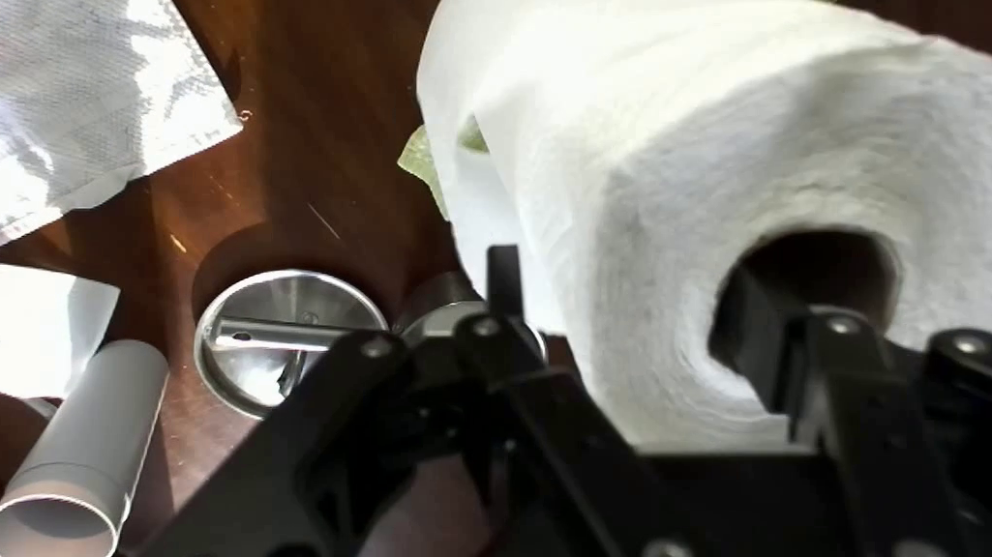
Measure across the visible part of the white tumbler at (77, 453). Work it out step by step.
Physical span ≈ 8.7 cm
Endpoints: (42, 432), (134, 488)
Span in the image = sqrt((134 - 42)^2 + (488 - 432)^2) = 108 px
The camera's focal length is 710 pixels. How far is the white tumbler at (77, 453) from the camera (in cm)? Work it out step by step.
Distance from the camera = focal length * physical span / span in the image = 710 * 8.7 / 108 = 57.2 cm
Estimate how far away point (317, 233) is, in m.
0.66
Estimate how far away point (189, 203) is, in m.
0.63
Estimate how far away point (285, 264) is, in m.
0.67
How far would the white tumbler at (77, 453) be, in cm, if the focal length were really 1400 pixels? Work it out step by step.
Distance from the camera = focal length * physical span / span in the image = 1400 * 8.7 / 108 = 112.8 cm
